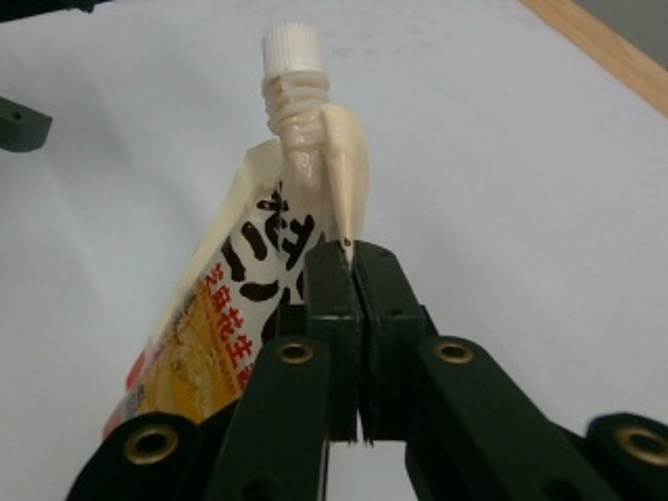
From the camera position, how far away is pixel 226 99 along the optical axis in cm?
29.4

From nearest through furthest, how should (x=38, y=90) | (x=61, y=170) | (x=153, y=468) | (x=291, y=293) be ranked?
(x=153, y=468), (x=291, y=293), (x=61, y=170), (x=38, y=90)

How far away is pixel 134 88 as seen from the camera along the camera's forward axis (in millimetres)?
288

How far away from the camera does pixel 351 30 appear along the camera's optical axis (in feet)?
1.144

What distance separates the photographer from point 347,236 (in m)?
0.095

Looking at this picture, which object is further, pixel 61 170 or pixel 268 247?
pixel 61 170

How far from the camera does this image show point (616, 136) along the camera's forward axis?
32.4cm

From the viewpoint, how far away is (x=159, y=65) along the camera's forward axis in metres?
0.301

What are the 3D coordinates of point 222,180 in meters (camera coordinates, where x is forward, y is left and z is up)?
(0.259, 0.065, 0.040)

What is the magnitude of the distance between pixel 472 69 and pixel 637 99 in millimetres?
124

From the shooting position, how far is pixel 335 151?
0.097 m

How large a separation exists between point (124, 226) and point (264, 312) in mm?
145

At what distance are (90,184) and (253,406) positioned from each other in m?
0.232

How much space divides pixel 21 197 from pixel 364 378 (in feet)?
0.782

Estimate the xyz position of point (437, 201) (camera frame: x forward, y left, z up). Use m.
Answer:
(0.273, -0.061, 0.029)

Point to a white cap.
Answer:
[293,49]

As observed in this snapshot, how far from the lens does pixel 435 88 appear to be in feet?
1.066

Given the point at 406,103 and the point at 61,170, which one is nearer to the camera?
the point at 61,170
